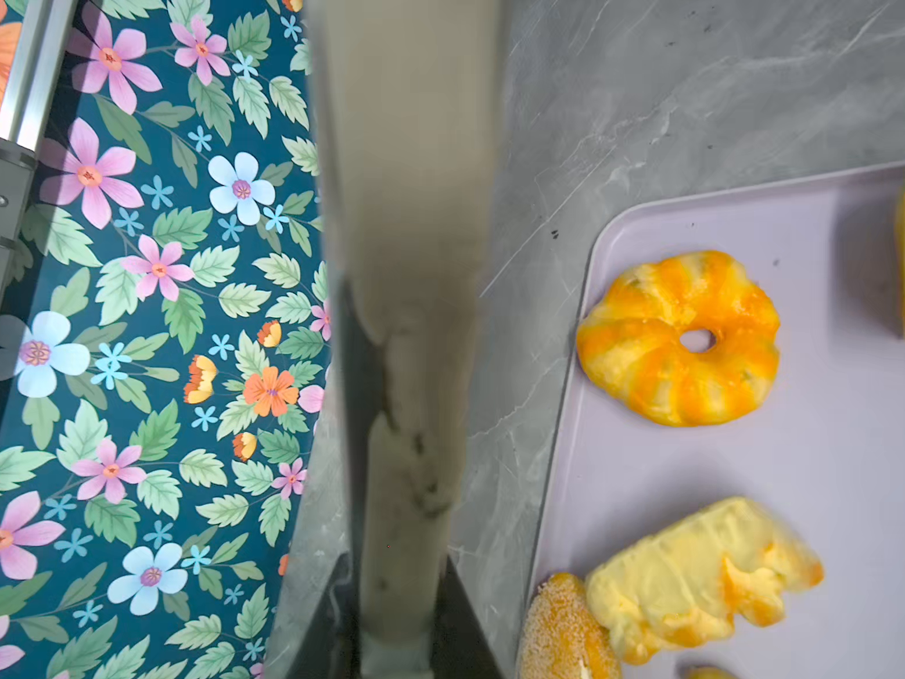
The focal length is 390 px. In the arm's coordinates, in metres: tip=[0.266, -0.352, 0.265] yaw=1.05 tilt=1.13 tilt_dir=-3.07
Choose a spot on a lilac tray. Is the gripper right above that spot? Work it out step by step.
Lilac tray: at (855, 453)
Going straight down, the gripper lands at: (660, 542)
Gap right in the image ≈ 0.082 m
Gap up in the image ≈ 0.040 m
Image right, in the arm's axes = (cos(yaw), sin(yaw)) = (cos(1.05), sin(1.05)) = (0.498, 0.867)
Image up, in the arm's axes = (-sin(yaw), cos(yaw)) = (-0.867, 0.498)
Move = gap right * image right + gap up * image up = 0.082 * (0.498, 0.867) + 0.040 * (-0.867, 0.498) = (0.006, 0.091) m
Goal = tip + move = (0.266, -0.352) + (0.006, 0.091) = (0.272, -0.261) m
Length of the move = sqrt(0.006^2 + 0.091^2) = 0.091 m
Lined up (within 0.02 m)? 0.091 >= 0.02, so no
